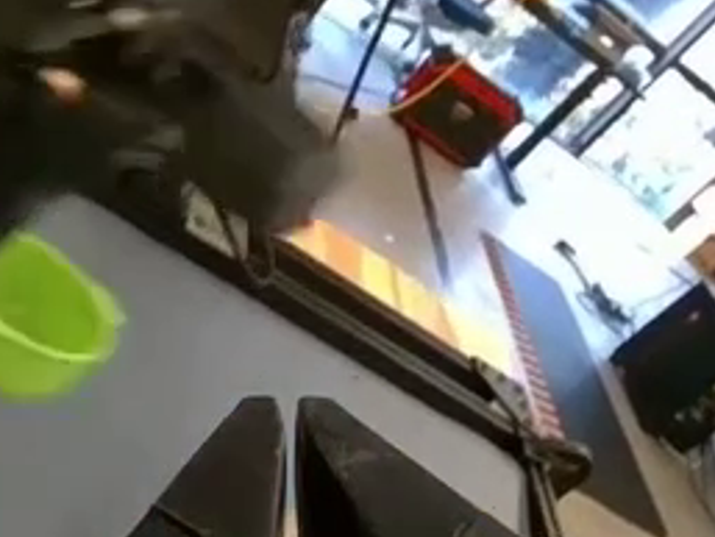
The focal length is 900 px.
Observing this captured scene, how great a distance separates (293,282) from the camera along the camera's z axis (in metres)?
0.681

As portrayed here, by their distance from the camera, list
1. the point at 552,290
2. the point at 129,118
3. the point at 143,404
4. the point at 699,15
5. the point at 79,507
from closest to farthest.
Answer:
the point at 129,118 → the point at 79,507 → the point at 143,404 → the point at 552,290 → the point at 699,15

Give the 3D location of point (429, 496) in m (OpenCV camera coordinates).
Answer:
(0.006, 0.020, 0.079)

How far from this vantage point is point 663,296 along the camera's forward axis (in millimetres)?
4305

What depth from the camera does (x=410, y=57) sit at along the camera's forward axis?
406.6 cm

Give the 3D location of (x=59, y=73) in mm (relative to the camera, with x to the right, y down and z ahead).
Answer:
(-91, -59, 268)

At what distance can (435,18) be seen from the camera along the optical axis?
13.314 ft

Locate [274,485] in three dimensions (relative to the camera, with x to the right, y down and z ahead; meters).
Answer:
(-0.008, 0.019, 0.081)

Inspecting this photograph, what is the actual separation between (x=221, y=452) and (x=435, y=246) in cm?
332.6

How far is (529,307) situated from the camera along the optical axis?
11.771ft

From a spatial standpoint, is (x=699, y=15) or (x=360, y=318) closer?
(x=360, y=318)

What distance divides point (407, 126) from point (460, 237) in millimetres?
736

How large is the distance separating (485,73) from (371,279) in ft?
11.262

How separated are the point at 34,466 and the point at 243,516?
37.1 centimetres

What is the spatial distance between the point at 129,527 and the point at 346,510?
0.375 metres

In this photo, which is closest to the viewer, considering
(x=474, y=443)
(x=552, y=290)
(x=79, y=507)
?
(x=79, y=507)

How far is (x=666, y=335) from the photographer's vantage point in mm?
3688

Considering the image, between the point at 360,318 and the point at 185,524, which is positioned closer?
the point at 185,524

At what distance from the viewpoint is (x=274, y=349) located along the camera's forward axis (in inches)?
24.56

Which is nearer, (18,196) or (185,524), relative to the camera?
(185,524)

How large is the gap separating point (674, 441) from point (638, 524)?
0.778m

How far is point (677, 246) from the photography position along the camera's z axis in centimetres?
471.9

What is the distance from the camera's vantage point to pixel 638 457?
3.240m
